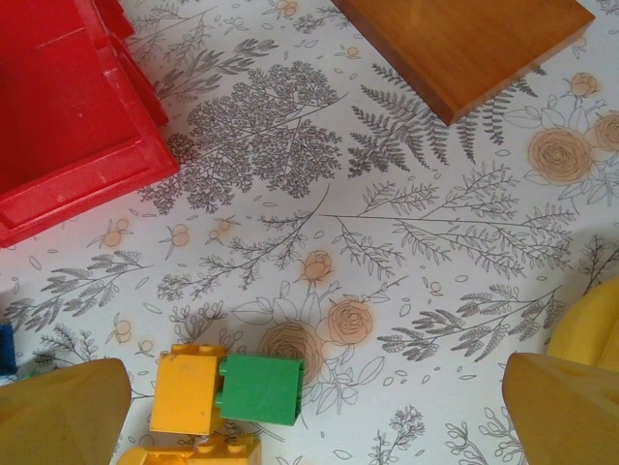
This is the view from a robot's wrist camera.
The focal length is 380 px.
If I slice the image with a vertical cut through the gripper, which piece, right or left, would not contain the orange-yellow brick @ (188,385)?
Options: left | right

right

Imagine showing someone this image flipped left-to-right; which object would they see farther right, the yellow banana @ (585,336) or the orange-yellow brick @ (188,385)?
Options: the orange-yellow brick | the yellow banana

the orange-yellow brick

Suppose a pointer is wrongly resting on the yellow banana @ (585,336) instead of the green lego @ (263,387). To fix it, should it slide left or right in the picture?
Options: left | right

left

